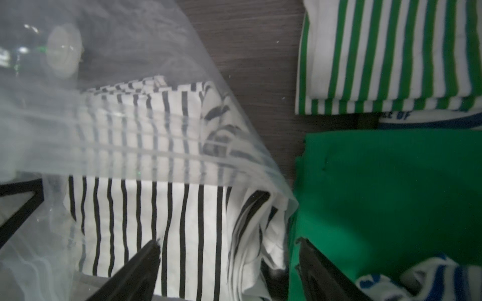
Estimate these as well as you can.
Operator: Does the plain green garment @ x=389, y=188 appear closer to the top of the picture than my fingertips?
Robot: yes
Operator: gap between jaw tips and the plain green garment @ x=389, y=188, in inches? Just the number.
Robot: 4.0
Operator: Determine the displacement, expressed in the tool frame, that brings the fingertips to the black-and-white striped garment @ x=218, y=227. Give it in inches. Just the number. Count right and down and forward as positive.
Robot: [-0.7, 1.8, 2.1]
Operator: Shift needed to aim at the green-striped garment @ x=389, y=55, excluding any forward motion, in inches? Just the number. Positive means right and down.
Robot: [3.7, -3.6]
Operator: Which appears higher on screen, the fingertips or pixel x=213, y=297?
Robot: the fingertips
